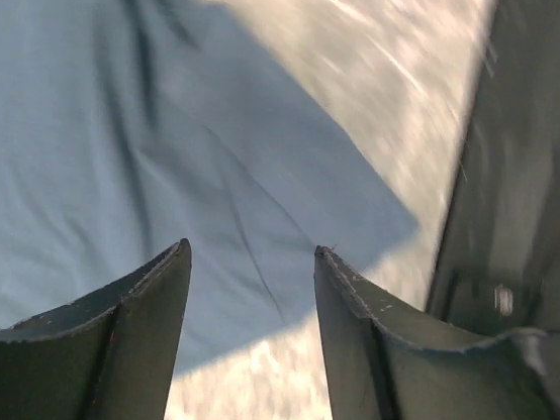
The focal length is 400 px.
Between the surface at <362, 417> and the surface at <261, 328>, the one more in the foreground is the surface at <362, 417>.
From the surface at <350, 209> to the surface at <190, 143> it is 12.3 cm.
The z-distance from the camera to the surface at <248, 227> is 28.7 cm.
